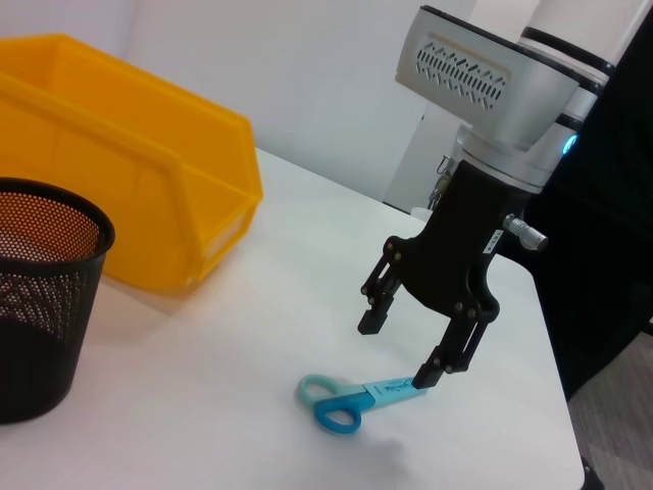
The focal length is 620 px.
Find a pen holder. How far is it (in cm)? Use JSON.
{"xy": [41, 296], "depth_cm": 29.5}
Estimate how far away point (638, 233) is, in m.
0.91
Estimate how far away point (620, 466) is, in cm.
192.7
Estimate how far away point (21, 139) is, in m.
0.43
